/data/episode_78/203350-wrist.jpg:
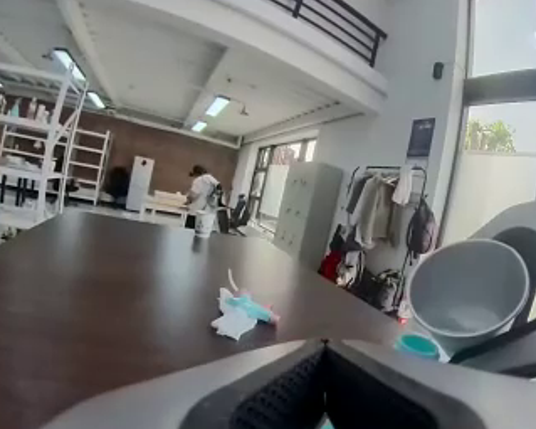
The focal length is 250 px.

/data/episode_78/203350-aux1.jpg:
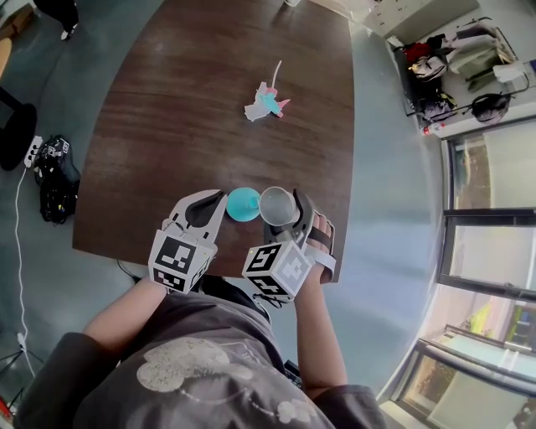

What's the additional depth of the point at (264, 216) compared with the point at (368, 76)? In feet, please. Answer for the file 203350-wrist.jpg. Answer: Roughly 9.3 ft.
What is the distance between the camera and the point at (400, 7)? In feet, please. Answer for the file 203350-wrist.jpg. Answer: Roughly 8.6 ft.
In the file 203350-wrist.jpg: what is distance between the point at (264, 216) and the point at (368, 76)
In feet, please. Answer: Roughly 11.6 ft.
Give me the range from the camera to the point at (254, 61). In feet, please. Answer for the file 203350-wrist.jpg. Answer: Roughly 9.3 ft.
